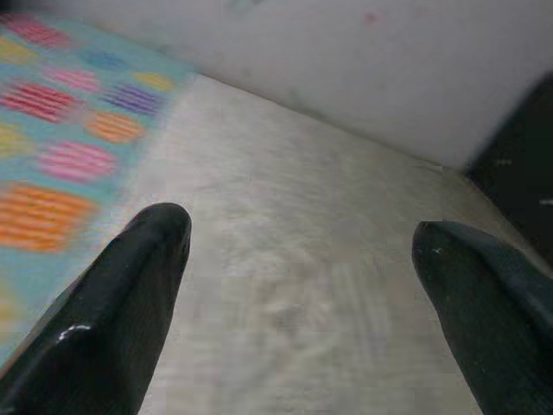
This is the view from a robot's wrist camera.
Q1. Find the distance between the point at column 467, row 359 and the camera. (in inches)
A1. about 3.1 inches

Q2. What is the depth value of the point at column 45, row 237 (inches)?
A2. about 20.4 inches

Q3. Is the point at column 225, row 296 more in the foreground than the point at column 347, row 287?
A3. yes

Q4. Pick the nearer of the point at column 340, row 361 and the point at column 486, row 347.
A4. the point at column 486, row 347

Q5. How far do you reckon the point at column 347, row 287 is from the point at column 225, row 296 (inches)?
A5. about 10.0 inches

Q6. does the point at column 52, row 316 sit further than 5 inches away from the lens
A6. no

